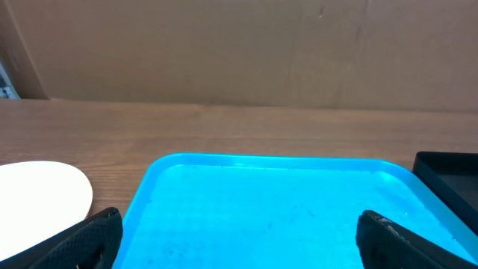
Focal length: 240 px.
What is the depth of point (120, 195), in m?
0.326
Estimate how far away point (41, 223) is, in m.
0.276
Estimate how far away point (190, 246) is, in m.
0.262
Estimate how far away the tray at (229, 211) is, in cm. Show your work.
Actual span ≈ 40.5 cm
Edges: (128, 211), (450, 211)
Span in the image = 450 − 128 = 322 px
Depth = focal length × actual span / span in the image = 240 × 40.5 / 322 = 30.2 cm
